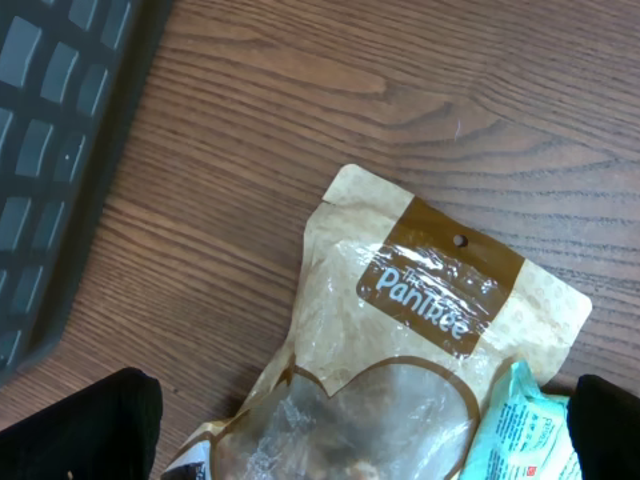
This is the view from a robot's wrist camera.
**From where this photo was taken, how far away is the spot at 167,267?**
275 mm.

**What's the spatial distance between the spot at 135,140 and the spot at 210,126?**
50 mm.

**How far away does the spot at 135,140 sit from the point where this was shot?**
281 mm.

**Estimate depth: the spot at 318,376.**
213 mm.

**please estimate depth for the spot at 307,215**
255 mm.

